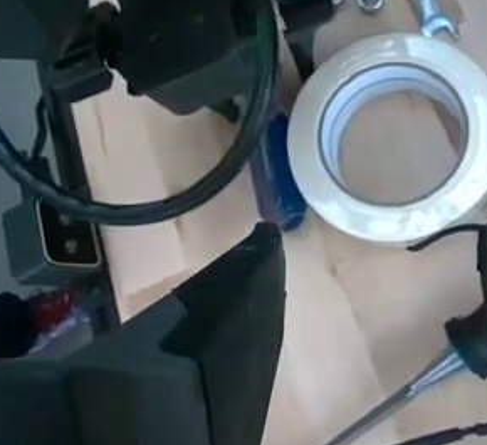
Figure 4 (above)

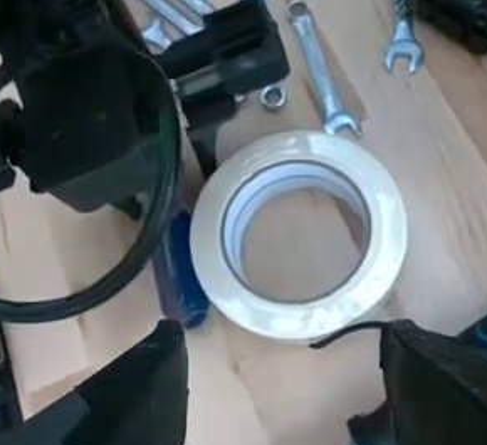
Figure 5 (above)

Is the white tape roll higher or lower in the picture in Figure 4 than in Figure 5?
Higher

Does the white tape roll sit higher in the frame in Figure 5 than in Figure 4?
No

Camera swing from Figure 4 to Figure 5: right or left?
Right

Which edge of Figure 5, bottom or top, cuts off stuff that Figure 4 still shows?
Bottom

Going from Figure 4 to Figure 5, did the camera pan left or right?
Right

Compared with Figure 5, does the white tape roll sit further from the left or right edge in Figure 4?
Left

